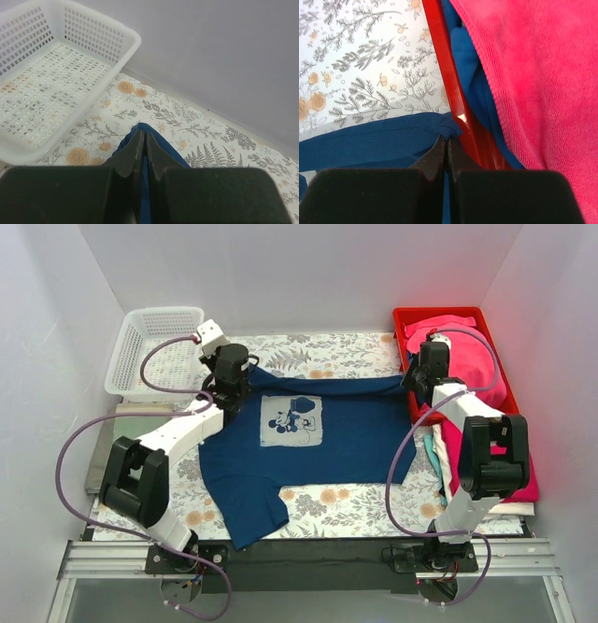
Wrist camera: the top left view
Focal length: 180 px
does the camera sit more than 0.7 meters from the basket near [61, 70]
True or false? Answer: False.
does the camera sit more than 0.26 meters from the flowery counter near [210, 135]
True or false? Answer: True.
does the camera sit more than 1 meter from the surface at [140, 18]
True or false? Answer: False.
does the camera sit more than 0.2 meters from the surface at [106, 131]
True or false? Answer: True.
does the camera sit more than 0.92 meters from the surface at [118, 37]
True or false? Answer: False.
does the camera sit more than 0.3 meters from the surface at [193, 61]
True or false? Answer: True.
